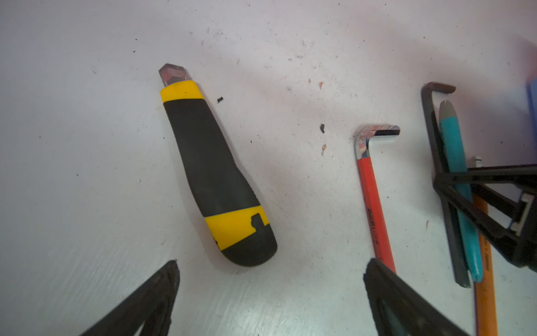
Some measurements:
Compared with the jaws, the dark hex key at pixel (433, 126) is off to the right.
The approach depth from the fingertips to the dark hex key at pixel (433, 126) is about 136 millimetres.
